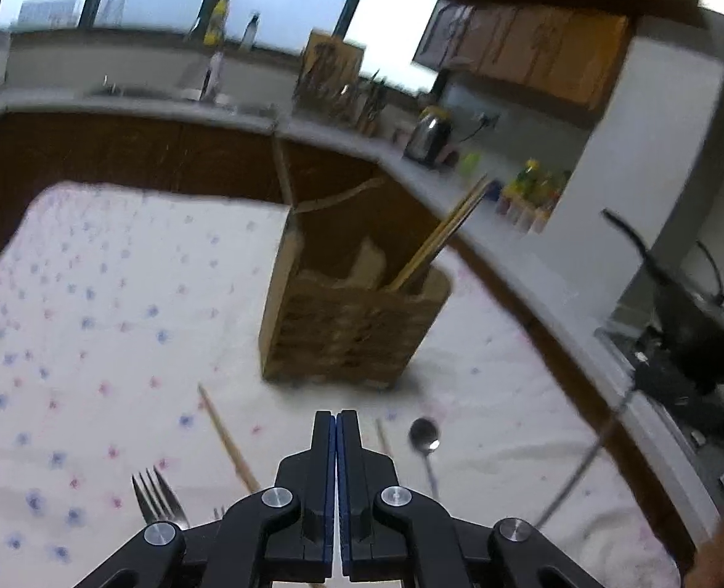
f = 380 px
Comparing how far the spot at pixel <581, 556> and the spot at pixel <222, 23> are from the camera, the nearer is the spot at pixel <581, 556>.
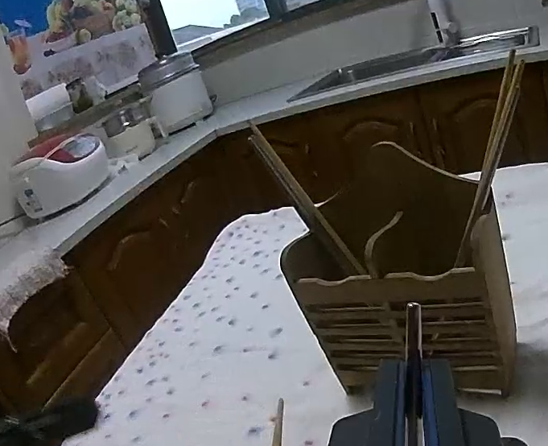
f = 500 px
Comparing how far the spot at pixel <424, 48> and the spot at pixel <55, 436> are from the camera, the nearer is the spot at pixel <55, 436>.
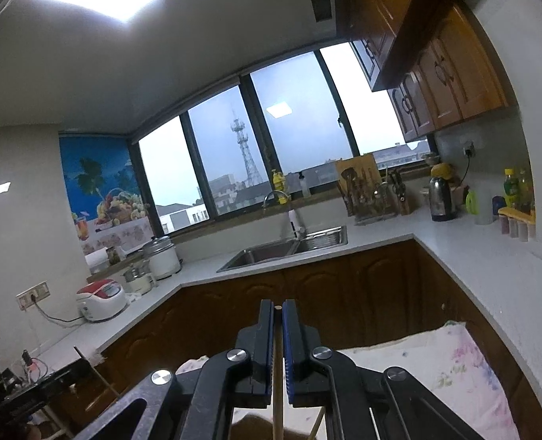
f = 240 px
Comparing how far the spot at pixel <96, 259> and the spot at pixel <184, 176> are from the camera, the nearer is the spot at pixel <96, 259>.
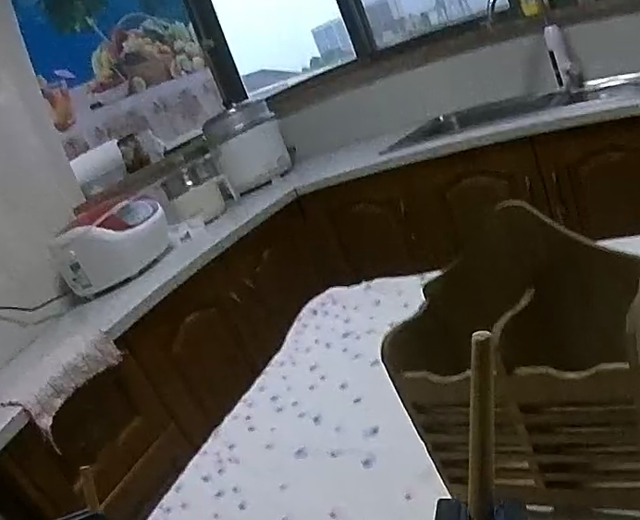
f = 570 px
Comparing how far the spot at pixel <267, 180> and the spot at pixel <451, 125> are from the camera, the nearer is the spot at pixel <451, 125>.
